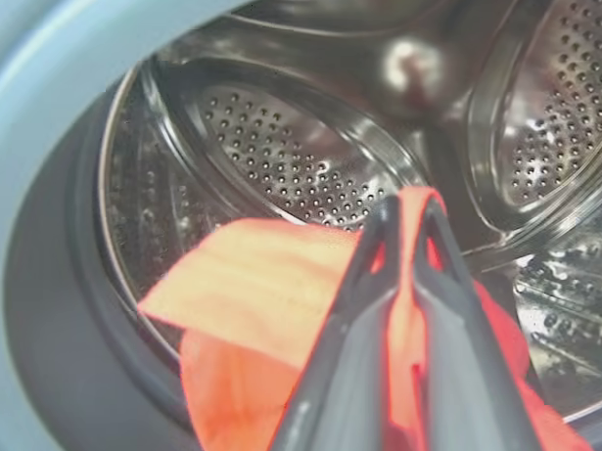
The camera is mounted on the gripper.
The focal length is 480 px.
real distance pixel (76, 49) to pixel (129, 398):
17.2 cm.
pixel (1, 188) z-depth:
13.6 cm.
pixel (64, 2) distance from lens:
10.6 cm.
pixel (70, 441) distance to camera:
20.5 cm.
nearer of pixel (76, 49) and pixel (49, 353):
Pixel (76, 49).
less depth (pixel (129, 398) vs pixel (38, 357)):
Pixel (38, 357).
